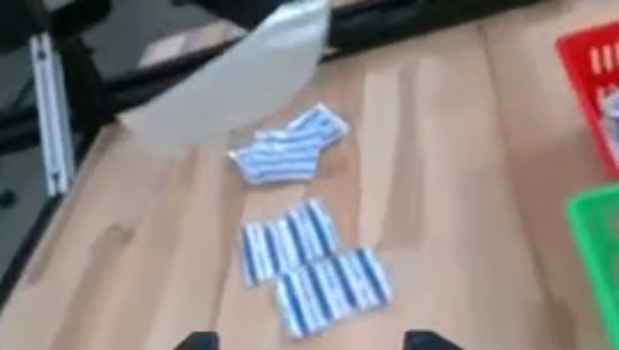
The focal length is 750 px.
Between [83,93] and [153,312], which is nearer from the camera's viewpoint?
[153,312]

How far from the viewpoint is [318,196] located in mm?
523

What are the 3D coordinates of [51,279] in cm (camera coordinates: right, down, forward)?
(-19.4, 7.9, 54.8)

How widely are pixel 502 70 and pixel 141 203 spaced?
0.299 m

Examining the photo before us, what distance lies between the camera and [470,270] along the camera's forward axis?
0.417 m

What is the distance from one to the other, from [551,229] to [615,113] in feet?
0.234

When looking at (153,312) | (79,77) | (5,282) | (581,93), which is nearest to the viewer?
(581,93)

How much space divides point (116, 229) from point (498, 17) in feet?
1.199

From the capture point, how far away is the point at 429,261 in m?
0.433

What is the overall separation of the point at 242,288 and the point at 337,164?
13.0 cm

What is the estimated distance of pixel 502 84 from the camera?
1.864ft

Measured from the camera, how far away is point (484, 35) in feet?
2.103

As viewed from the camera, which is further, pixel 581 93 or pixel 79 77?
pixel 79 77

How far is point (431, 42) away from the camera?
66.2cm

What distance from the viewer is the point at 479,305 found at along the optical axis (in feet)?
1.292

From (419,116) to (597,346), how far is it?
0.837 feet

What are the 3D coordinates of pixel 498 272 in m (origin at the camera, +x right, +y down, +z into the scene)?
(0.101, 0.053, 0.409)

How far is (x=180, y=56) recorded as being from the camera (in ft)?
2.643

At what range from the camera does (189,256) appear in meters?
0.516

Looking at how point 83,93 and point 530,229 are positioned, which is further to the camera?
point 83,93

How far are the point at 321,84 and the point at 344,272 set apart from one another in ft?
0.850

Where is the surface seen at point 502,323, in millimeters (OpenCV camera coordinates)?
(97, 75, 378)

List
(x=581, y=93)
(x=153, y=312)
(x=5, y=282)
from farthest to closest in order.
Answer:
(x=5, y=282)
(x=153, y=312)
(x=581, y=93)
